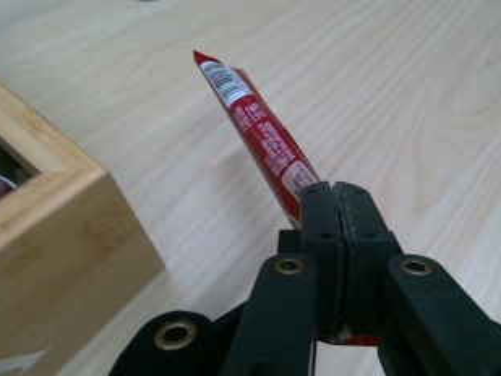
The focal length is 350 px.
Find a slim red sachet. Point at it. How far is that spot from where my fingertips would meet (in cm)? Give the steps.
Where the fingertips would meet: pixel (331, 218), depth ~ 11.4 cm
Slim red sachet: pixel (261, 138), depth ~ 14.8 cm
Ahead = object depth - fingertip depth = 14.8 - 11.4 = 3.4 cm
Right of the fingertips ~ -2.6 cm
Down from the fingertips ~ -3.1 cm
Total distance = sqrt(ahead**2 + right**2 + down**2) = sqrt(3.4**2 + (-2.6)**2 + (-3.1)**2) = 5.3 cm
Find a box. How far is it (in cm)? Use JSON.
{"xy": [55, 219], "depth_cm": 9.5}
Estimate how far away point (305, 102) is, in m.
0.231
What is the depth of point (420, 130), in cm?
22.8
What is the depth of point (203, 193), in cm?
18.6
